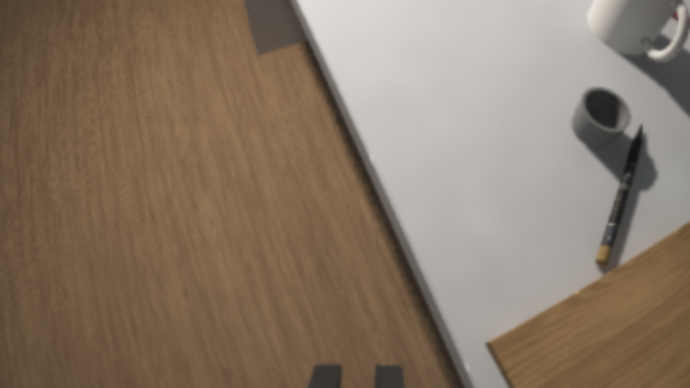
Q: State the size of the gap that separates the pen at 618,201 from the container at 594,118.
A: ~1.4 cm
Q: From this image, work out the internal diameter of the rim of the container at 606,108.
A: ~3.7 cm
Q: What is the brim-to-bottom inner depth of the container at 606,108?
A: ~2.2 cm
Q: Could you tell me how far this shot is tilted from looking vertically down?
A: ~26 degrees
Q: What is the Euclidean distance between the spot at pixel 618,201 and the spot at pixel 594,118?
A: ~7.6 cm
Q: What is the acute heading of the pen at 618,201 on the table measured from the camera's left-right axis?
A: ~60 degrees
